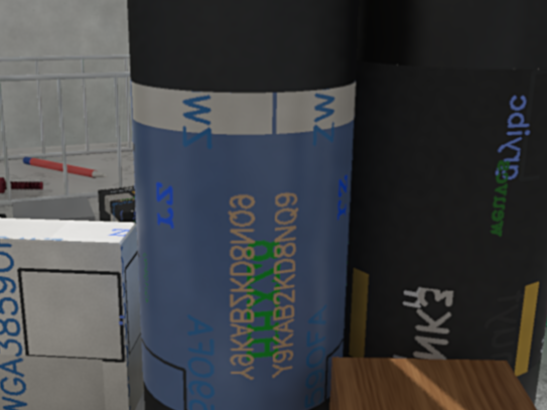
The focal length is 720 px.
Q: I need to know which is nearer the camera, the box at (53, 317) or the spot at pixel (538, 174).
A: spot at pixel (538, 174)
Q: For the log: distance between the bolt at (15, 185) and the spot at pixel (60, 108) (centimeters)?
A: 9.3
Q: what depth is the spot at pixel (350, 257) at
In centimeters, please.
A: 27.8
